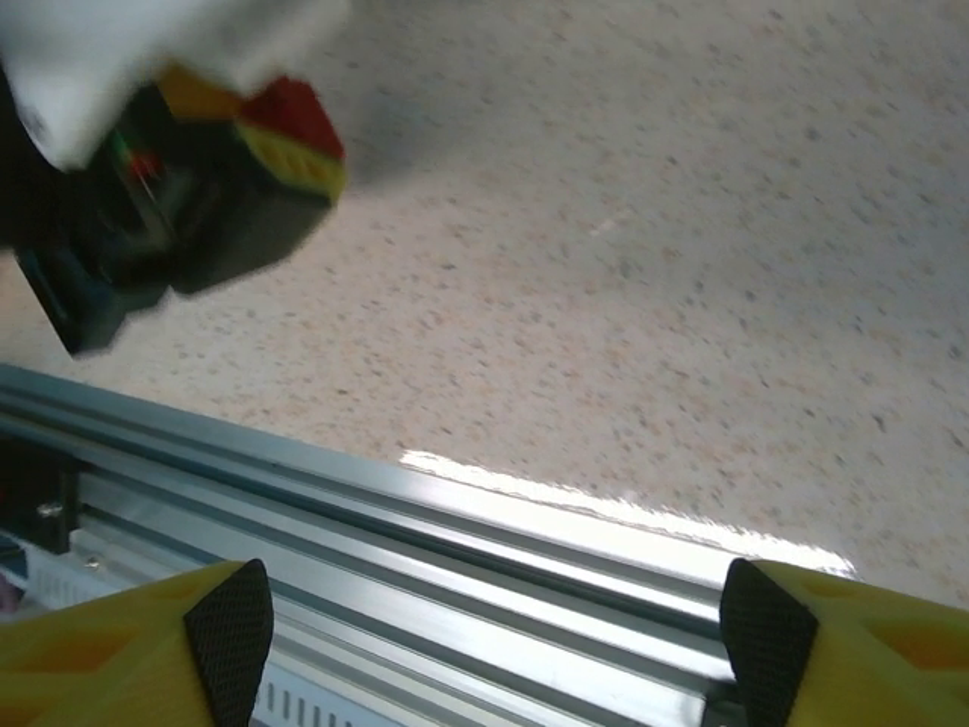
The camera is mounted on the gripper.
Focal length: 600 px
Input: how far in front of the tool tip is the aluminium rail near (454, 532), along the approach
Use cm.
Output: around 14.7 centimetres
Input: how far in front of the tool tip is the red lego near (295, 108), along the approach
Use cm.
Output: around 15.1 centimetres
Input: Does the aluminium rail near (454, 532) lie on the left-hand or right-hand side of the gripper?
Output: left
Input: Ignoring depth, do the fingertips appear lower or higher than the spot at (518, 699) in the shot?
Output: higher
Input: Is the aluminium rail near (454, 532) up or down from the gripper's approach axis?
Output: down
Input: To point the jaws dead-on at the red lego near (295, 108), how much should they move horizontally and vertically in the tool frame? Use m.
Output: 0.067 metres left, 0.063 metres up
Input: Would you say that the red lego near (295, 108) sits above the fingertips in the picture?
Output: yes
